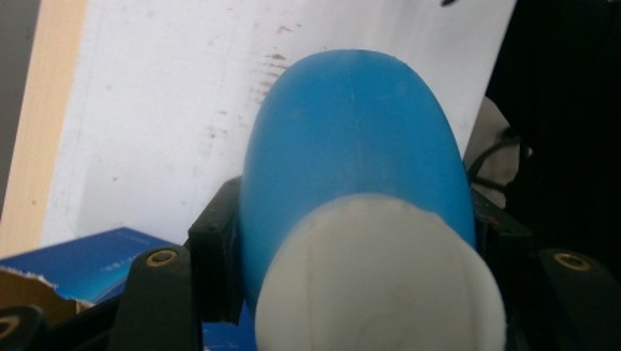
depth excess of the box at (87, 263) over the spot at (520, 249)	23.9 cm
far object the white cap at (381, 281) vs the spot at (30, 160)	The spot at (30, 160)
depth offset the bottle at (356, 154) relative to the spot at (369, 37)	-30.5 cm
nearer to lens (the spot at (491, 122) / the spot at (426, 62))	The spot at (426, 62)
